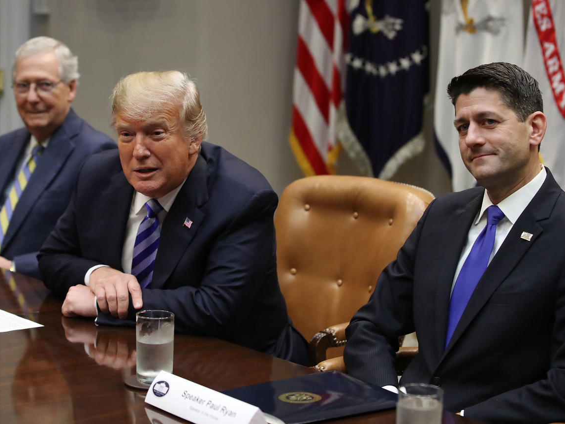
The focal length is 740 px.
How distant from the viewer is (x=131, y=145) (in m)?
2.17

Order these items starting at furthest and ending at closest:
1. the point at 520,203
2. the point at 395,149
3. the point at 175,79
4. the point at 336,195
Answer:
the point at 395,149 → the point at 336,195 → the point at 175,79 → the point at 520,203

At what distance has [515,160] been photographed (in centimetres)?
182

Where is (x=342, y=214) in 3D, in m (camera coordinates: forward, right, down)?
(2.70, 0.22, 0.01)

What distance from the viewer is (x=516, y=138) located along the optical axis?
5.96 feet

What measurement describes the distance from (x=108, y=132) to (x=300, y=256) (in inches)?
107

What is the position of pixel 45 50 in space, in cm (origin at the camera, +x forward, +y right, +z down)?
(352, -113, -77)

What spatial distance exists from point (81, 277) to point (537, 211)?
1324 mm

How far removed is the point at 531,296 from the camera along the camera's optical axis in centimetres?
172

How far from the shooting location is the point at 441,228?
201cm

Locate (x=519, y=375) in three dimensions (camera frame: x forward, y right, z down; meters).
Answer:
(1.75, 0.57, 0.39)

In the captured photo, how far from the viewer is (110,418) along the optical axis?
52.7 inches

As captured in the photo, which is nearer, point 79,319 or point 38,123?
point 79,319

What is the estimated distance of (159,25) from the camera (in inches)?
180

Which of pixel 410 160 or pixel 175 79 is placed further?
pixel 410 160

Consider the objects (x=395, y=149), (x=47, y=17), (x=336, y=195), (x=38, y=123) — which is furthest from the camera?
(x=47, y=17)

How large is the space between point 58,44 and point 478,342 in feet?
8.61

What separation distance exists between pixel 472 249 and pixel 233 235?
0.69 metres

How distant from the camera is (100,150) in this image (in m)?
3.32

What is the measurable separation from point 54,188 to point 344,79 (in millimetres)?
1937

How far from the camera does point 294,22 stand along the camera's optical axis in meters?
4.73

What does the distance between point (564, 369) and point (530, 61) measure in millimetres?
2225

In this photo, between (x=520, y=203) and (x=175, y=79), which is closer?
(x=520, y=203)
